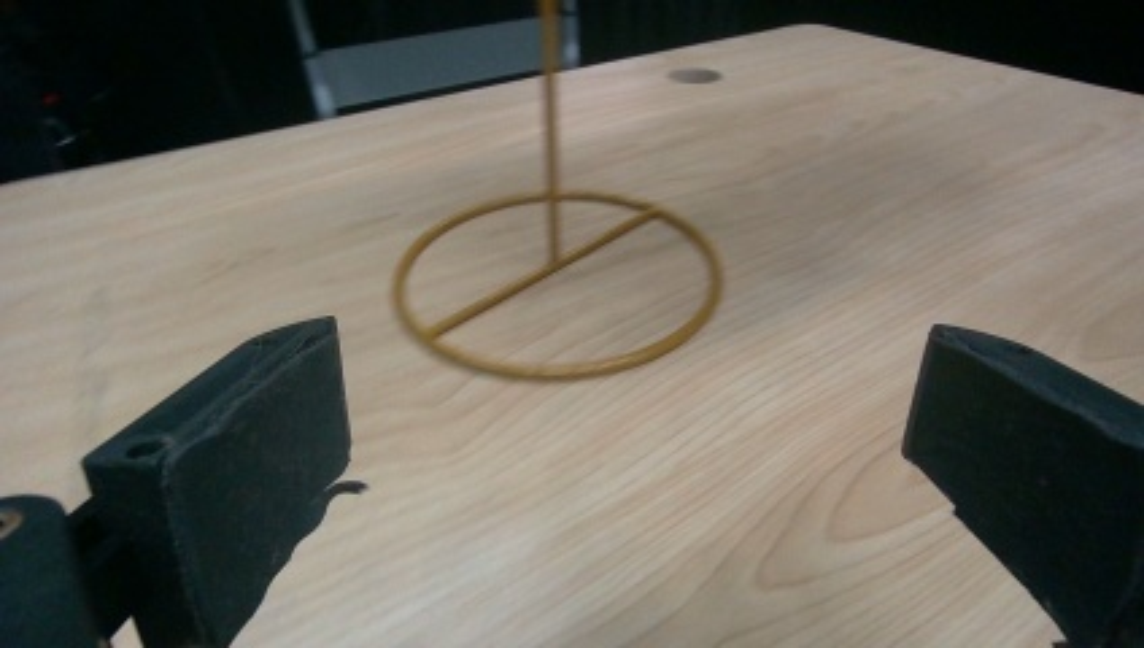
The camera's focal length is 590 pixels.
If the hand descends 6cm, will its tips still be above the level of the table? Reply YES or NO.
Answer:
YES
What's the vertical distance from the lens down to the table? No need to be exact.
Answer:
About 16cm
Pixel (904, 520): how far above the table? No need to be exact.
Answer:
About 0cm
